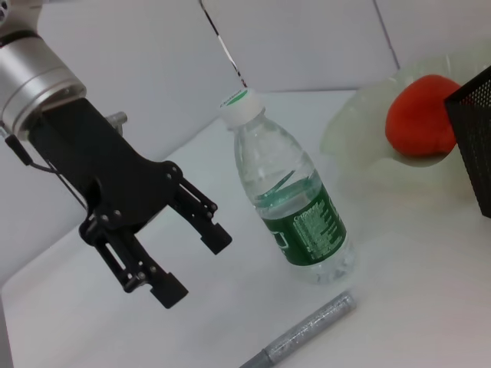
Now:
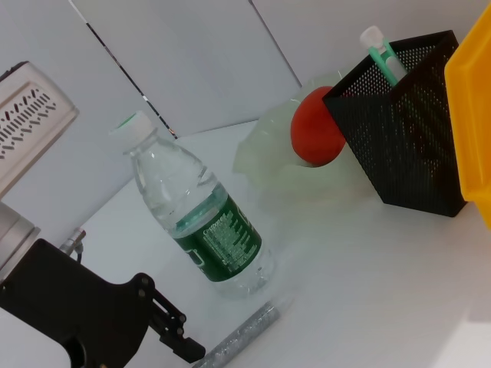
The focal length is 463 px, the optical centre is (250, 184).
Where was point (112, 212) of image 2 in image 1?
[183, 163]
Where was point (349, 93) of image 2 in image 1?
[469, 100]
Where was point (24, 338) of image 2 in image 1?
[95, 273]
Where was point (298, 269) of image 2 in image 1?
[381, 267]
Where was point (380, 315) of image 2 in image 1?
[470, 337]
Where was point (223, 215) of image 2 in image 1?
[316, 203]
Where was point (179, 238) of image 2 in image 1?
[267, 218]
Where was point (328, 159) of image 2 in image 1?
[425, 155]
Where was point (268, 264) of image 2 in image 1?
[349, 256]
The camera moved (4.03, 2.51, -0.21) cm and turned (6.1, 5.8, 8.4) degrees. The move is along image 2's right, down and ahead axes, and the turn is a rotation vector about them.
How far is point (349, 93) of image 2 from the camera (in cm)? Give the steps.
Same point in image 1: (469, 100)
Lens distortion: small
Corrected for the turn = (469, 100) rotated by (-6.1, -5.8, -8.4) degrees = (401, 126)
Disparity in x = 401 − 349 = 52 px
Pixels from centre = 401 − 250 = 151 px
Depth = (focal length × move right − pixels from centre × move ahead) / disparity = (463 × 4.03 − 151 × (-0.21)) / 52 = (1865.89 − (-31.71)) / 52 = 1897.6 / 52 = 36.5 cm
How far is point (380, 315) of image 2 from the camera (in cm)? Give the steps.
Same point in image 1: (470, 337)
Lens distortion: small
Corrected for the turn = (470, 337) rotated by (-6.1, -5.8, -8.4) degrees = (445, 355)
Disparity in x = 445 − 380 = 65 px
Pixels from centre = 445 − 250 = 195 px
Depth = (focal length × move right − pixels from centre × move ahead) / disparity = (463 × 4.03 − 195 × (-0.21)) / 65 = (1865.89 − (-40.95)) / 65 = 1906.84 / 65 = 29.3 cm
